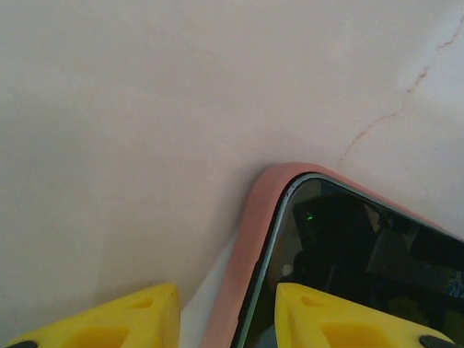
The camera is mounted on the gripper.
- Identify whether the end effector should move up or down in the wrist image to point at the phone located at (316, 231).
= up
- Which way must you shift to be aligned with the phone located at (316, 231): left or right?
= right
- Find the distance between the phone located at (316, 231) and the camera. [centimeters] A rough figure will do. Leave out the unit.
= 10
